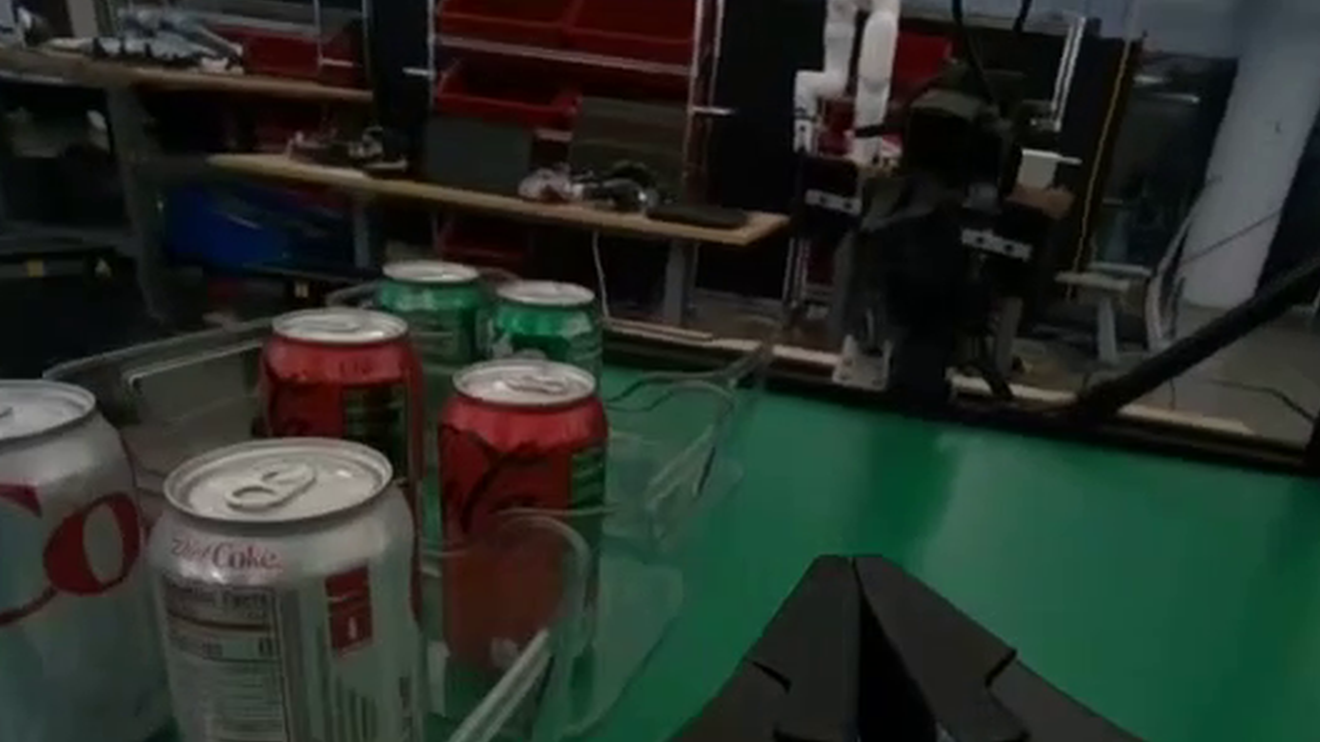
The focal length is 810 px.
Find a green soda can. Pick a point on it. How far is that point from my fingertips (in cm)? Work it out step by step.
Where the fingertips would meet: at (843, 597), depth ≈ 11.0 cm
Green soda can: at (543, 326), depth ≈ 45.1 cm
Ahead = object depth − fingertip depth = 45.1 − 11.0 = 34.1 cm
Right of the fingertips ≈ -13.5 cm
Down from the fingertips ≈ -9.2 cm
Straight-line distance = √(ahead² + right² + down²) = √(34.1² + (-13.5)² + (-9.2)²) = 37.8 cm
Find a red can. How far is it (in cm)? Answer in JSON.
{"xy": [526, 418], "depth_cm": 30.4}
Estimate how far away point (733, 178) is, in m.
3.47
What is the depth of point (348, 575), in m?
0.21
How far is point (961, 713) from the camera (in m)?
0.07
